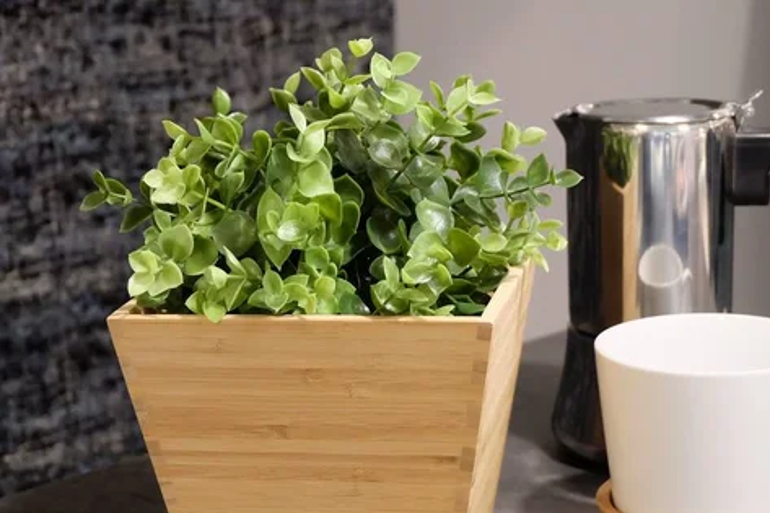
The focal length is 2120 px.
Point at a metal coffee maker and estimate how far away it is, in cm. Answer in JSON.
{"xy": [666, 223], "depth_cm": 96.0}
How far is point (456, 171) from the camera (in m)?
0.882
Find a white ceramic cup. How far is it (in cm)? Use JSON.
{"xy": [720, 417], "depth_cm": 84.9}
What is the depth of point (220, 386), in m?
0.813
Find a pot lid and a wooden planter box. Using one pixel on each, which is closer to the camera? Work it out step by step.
Pot lid: pixel (661, 111), depth ≈ 97.4 cm
Wooden planter box: pixel (329, 451), depth ≈ 81.9 cm
Compare the depths: 81.9 < 97.4
Closer: wooden planter box
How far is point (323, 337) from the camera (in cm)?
80.1
